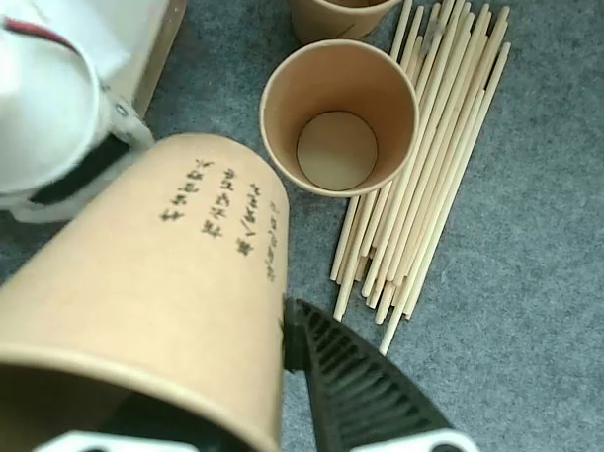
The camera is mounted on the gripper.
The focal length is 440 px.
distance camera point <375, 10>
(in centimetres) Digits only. 21.3
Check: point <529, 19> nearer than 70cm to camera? yes
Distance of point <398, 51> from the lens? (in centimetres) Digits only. 29.8
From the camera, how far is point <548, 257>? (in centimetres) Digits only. 30.8
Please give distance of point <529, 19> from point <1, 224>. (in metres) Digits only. 0.375
